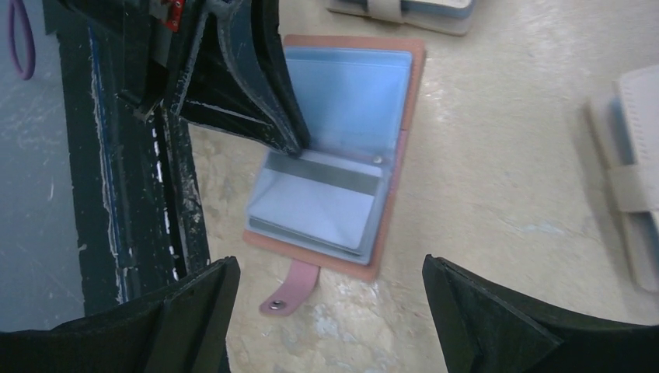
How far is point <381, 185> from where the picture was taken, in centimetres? Estimated at 21.4 cm.
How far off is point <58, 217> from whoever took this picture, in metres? 0.334 m from the camera.
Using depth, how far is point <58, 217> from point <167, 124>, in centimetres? Best guess: 15.6 cm.
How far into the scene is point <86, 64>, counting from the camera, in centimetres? Estimated at 33.5 cm.
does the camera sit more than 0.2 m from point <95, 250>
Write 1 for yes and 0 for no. 1
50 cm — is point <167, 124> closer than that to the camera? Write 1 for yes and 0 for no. 1
